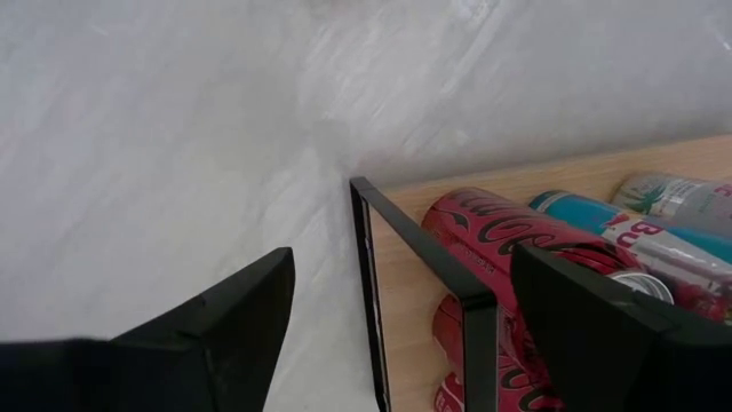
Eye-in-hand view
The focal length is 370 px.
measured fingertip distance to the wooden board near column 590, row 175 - 22 centimeters
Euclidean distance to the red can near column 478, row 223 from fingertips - 9 centimeters
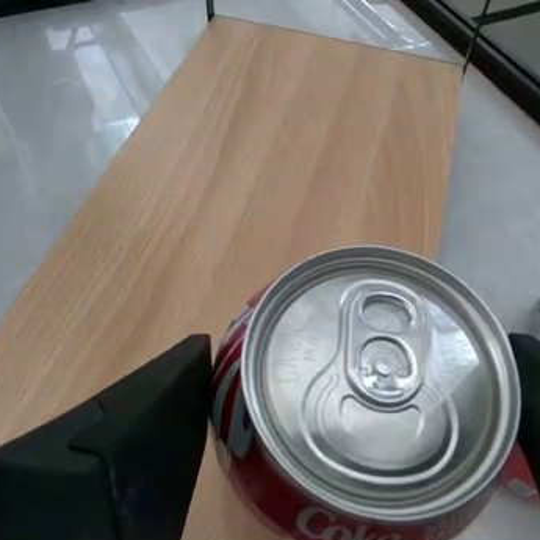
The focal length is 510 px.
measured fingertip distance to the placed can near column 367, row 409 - 2 centimeters
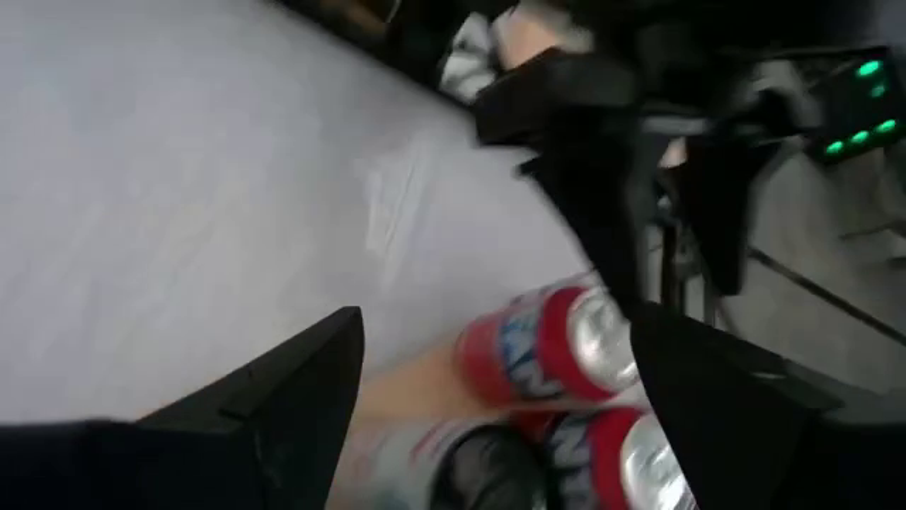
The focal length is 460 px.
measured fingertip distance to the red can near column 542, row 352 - 15 centimeters
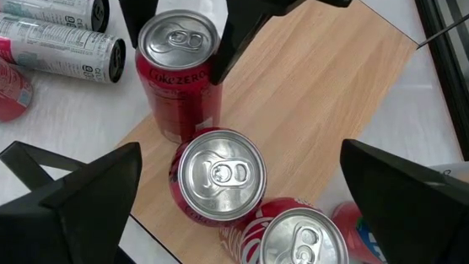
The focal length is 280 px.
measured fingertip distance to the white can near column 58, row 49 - 27 centimeters
